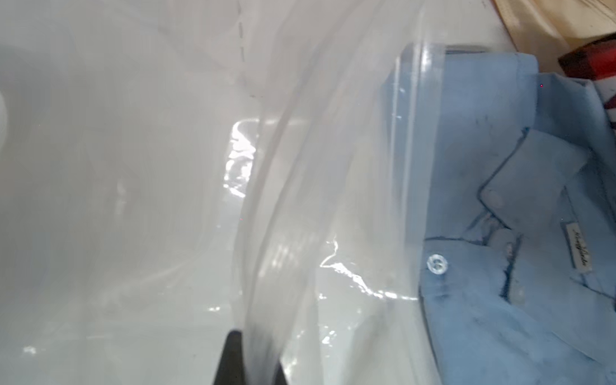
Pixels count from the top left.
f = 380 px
The distance between the camera and the point at [64, 268] comes out to 17.2 cm.
In this image, the depth of the point at [451, 351] is roughly 25.3 cm.
From the lens, the point at [9, 298] is about 15.9 cm away.
The photo places the point at [515, 343] at a depth of 27.0 cm.
